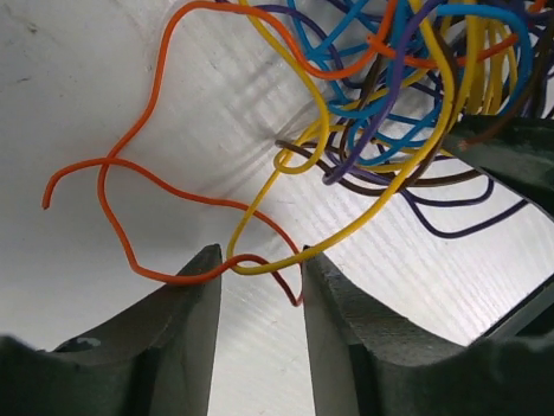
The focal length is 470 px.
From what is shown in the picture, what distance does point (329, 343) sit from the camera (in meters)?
0.09

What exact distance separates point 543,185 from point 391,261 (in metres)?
0.09

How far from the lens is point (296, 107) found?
0.459 feet

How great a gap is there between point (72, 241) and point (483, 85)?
12.0 centimetres

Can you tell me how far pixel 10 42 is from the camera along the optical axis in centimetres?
10.6

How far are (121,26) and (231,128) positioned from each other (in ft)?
0.13

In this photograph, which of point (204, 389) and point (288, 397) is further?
point (288, 397)

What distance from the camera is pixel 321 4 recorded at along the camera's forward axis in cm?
12.8

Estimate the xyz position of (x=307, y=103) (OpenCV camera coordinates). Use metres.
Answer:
(0.009, -0.032, 0.141)

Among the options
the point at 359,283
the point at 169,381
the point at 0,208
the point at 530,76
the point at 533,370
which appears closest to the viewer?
the point at 533,370

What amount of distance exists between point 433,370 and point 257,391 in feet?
0.55

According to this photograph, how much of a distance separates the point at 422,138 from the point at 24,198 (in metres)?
0.12

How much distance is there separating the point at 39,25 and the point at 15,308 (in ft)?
0.27

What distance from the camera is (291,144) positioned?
5.57 inches

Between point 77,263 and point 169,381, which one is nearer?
point 169,381

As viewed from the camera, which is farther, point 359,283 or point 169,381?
point 359,283

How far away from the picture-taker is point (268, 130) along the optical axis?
140 mm

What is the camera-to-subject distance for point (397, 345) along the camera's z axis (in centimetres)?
7.3

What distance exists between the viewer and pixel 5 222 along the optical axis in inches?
4.92

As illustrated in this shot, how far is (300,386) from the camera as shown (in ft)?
0.67

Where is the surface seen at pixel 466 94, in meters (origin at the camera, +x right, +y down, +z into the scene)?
(0.046, -0.027, 0.112)

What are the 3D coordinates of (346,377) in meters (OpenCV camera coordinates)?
(0.010, 0.025, 0.070)

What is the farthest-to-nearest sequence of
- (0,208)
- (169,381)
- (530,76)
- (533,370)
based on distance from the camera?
(0,208)
(530,76)
(169,381)
(533,370)
